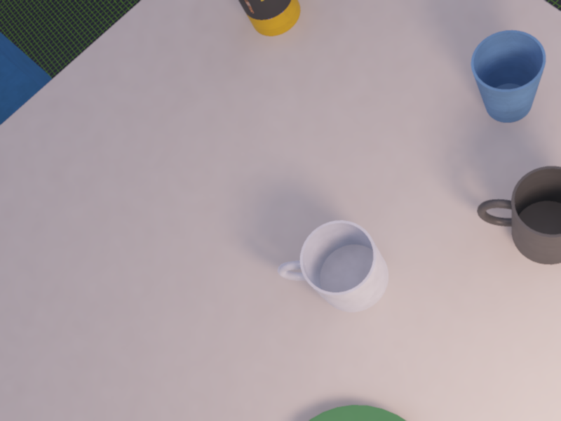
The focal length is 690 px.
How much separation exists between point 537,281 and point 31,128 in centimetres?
77.8

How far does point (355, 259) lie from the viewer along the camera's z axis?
2.782ft

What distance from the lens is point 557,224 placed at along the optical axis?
2.592 feet

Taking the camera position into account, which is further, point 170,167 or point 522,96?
point 170,167

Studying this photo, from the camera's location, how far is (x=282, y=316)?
85.5cm

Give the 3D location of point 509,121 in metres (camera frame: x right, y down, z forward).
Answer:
(0.282, -0.109, 0.851)

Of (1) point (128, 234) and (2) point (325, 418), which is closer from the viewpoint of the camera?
(2) point (325, 418)

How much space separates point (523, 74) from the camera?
841 mm

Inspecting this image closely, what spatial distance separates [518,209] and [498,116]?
0.415ft

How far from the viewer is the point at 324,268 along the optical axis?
0.857 meters

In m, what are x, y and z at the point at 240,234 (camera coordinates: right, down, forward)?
(-0.052, 0.031, 0.913)

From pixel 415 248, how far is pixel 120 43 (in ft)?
1.915

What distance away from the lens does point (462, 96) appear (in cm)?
88.7

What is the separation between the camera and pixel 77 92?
3.572 ft

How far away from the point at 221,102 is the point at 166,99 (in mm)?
91

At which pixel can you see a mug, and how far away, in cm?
(535, 212), 80.2 cm

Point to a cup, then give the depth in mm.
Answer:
(507, 71), 850 mm

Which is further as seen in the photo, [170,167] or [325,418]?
[170,167]

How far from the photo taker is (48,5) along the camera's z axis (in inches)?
92.89
